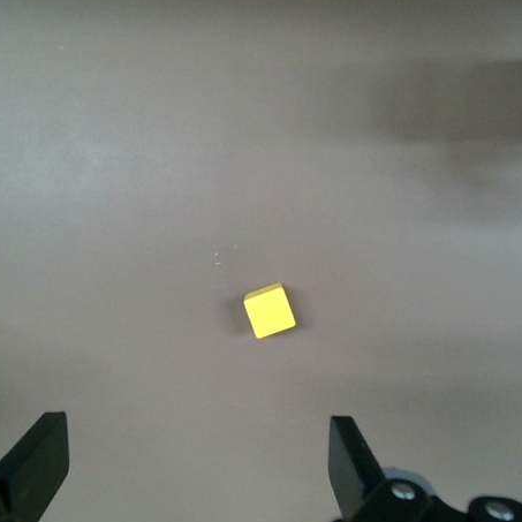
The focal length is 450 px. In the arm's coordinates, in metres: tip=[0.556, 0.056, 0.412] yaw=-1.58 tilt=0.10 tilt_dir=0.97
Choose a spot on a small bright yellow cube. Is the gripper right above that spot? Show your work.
Small bright yellow cube: at (266, 305)
Going straight down, the gripper lands at: (247, 292)
Error right in the picture ~ 0.024 m
Error up in the picture ~ -0.013 m
Picture right, in the arm's axes = (cos(yaw), sin(yaw)) = (cos(-1.58), sin(-1.58)) = (-0.009, -1.000)
Picture up, in the arm's axes = (-sin(yaw), cos(yaw)) = (1.000, -0.009)
Move = error right * picture right + error up * picture up = 0.024 * (-0.009, -1.000) + (-0.013) * (1.000, -0.009) = (-0.013, -0.024) m
Target = tip + move = (0.556, 0.056) + (-0.013, -0.024) = (0.543, 0.032) m
Length of the move = sqrt((-0.013)**2 + (-0.024)**2) = 0.027 m
Lined up (within 0.02 m)? 0.027 >= 0.02, so no
